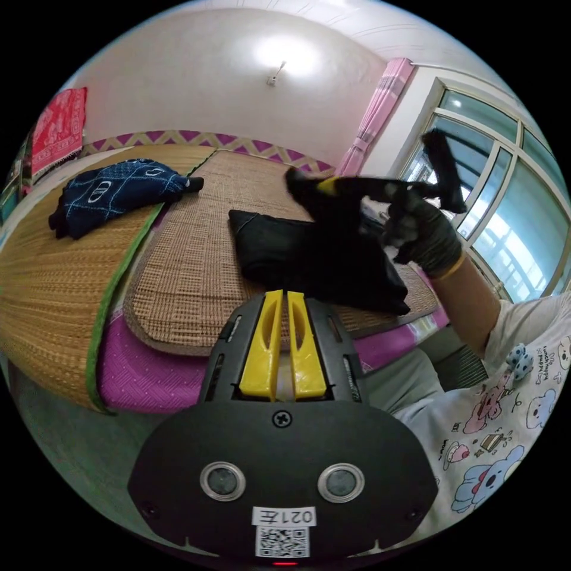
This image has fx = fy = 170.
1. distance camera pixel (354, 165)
I'd say 1635 mm.
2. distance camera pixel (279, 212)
I'd say 526 mm.
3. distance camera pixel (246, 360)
I'd say 73 mm.
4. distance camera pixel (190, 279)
I'd say 242 mm.
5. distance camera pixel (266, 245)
I'd say 314 mm.
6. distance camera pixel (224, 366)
I'd say 69 mm.
